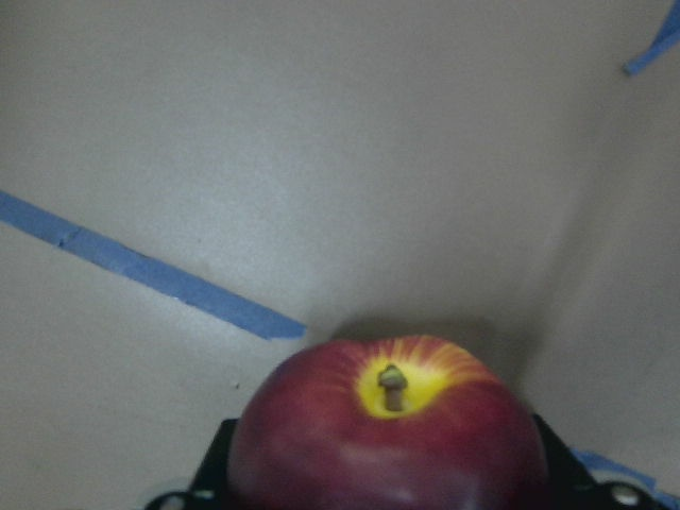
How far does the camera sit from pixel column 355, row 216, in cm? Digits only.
13.9
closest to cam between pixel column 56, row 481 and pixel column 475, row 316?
pixel column 475, row 316
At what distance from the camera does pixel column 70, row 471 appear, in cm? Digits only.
18.0
